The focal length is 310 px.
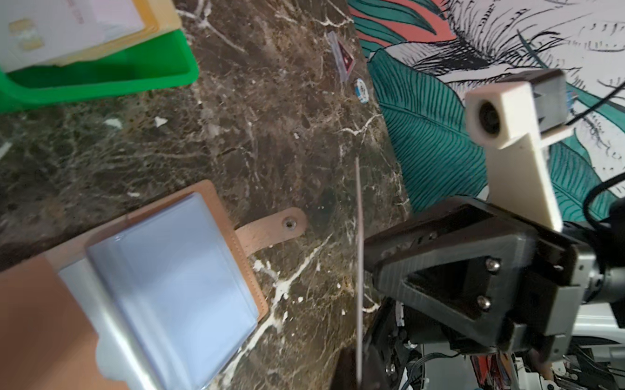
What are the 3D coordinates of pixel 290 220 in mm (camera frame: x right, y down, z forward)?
(-15, 17, 242)

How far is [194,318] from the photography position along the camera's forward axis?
0.653 ft

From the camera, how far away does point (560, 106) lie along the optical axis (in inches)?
5.99

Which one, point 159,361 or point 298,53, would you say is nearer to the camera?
point 159,361

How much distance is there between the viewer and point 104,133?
7.59 inches

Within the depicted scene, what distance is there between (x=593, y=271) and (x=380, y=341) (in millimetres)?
244

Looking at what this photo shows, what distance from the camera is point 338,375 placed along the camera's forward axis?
8.1 cm

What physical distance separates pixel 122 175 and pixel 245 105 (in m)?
0.124

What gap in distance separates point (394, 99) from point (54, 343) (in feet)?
2.111

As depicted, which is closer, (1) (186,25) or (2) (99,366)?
(2) (99,366)

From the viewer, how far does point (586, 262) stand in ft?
0.460

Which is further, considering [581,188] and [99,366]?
[581,188]

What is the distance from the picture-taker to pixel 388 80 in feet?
2.160

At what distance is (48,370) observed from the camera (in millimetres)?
136

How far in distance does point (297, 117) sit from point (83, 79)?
200 mm

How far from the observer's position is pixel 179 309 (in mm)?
193

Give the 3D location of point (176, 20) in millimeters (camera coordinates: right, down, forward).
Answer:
(-77, -95, 192)
